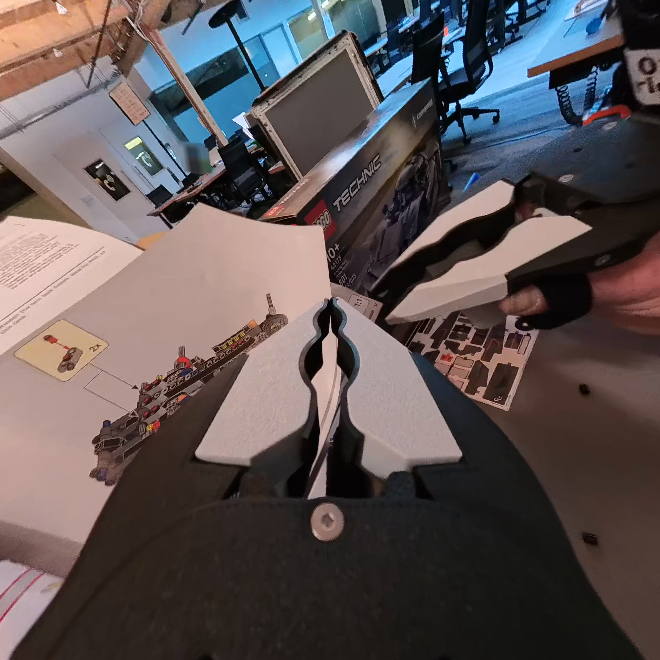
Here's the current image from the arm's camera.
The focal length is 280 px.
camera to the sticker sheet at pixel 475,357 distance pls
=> 37.8 centimetres
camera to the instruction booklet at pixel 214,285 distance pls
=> 22.4 centimetres
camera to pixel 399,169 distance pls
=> 41.6 centimetres
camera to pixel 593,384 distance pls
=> 29.7 centimetres
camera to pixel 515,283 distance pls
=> 13.4 centimetres
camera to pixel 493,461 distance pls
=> 6.3 centimetres
